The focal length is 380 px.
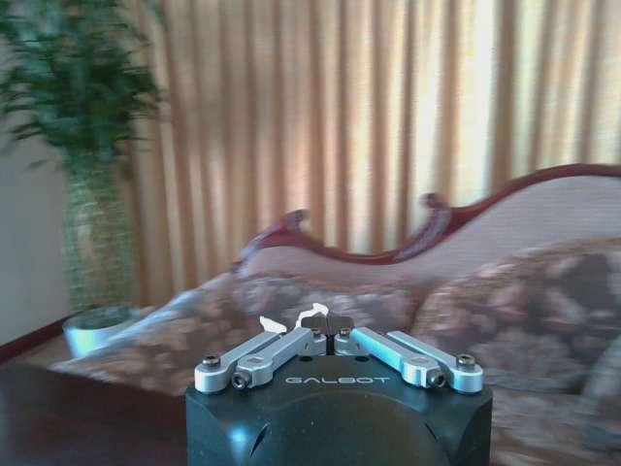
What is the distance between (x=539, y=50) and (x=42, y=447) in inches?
86.64

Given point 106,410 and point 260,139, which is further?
point 260,139

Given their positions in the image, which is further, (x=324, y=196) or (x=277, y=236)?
(x=324, y=196)

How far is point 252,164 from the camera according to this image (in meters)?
2.286

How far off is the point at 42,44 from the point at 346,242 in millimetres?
1707

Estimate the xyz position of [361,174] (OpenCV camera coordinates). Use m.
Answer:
(0.301, -0.331, 2.073)

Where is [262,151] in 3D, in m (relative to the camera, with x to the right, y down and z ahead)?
(-0.259, -0.491, 2.246)

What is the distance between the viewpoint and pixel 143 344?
1.133 meters

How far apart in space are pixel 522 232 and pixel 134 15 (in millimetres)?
2411

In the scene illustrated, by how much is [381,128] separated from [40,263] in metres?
2.292

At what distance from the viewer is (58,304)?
2562 mm

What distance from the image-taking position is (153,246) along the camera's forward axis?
259.7 cm

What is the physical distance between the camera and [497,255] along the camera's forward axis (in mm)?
1356

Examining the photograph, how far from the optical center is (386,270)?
1531 mm

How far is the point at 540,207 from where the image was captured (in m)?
1.338

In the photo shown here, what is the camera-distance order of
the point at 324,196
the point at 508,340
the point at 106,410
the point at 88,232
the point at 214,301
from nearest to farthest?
the point at 106,410 < the point at 508,340 < the point at 214,301 < the point at 88,232 < the point at 324,196

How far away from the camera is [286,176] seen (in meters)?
2.250
